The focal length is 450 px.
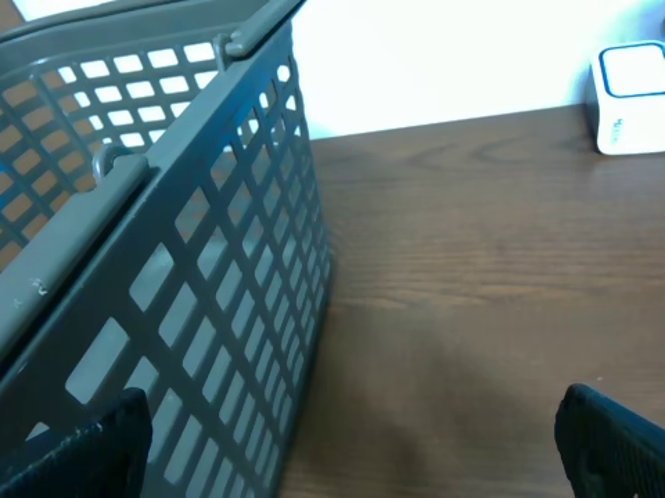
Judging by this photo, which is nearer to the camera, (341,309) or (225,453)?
(225,453)

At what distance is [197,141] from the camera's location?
168 millimetres

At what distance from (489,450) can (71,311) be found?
29.5 centimetres

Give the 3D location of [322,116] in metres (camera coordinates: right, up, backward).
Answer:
(-0.014, 0.200, -0.681)

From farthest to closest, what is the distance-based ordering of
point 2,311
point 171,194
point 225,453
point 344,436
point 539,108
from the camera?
point 539,108, point 344,436, point 225,453, point 171,194, point 2,311

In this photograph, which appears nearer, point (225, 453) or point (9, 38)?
point (225, 453)

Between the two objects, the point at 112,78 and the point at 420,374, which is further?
the point at 112,78

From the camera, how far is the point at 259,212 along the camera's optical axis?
256mm

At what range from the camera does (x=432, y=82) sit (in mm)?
620

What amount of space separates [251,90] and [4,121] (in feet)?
0.959

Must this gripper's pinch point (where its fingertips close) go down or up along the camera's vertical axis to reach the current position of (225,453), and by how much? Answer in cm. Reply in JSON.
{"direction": "down", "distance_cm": 6.9}

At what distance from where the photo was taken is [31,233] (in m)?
0.410

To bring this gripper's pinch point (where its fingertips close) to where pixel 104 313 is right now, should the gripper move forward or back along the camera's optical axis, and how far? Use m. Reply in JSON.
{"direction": "forward", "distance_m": 0.044}

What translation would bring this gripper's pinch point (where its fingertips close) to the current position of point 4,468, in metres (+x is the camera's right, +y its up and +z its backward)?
(-0.047, 0.005, 0.034)

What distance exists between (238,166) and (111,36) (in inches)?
9.99

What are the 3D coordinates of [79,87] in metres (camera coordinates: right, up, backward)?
(-0.230, 0.147, -0.419)

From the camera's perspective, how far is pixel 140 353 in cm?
16.5

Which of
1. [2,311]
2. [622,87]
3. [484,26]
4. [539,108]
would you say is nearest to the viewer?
[2,311]

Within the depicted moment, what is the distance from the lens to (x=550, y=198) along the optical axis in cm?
48.7

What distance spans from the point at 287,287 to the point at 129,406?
219 millimetres

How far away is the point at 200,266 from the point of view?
0.215 meters

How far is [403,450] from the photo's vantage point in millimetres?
331

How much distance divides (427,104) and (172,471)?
0.584 meters

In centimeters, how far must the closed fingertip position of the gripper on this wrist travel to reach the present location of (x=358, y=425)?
27.8

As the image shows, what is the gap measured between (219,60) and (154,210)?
0.097 m

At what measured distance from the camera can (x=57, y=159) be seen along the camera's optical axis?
0.425 meters

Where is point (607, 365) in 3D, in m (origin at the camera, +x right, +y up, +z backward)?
(0.215, -0.092, -0.339)
